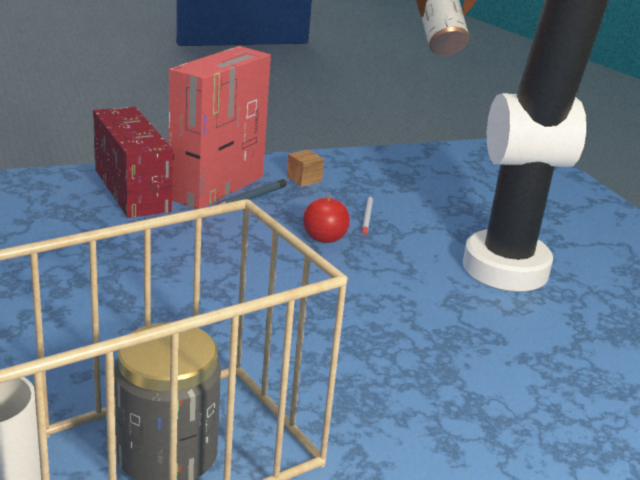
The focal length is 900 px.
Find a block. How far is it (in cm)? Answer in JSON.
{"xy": [305, 167], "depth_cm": 131.5}
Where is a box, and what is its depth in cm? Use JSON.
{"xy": [133, 161], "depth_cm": 115.6}
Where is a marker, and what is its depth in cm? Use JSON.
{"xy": [257, 192], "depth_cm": 127.4}
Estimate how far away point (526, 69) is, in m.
1.007
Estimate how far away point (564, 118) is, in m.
1.023
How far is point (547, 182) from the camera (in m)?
1.069
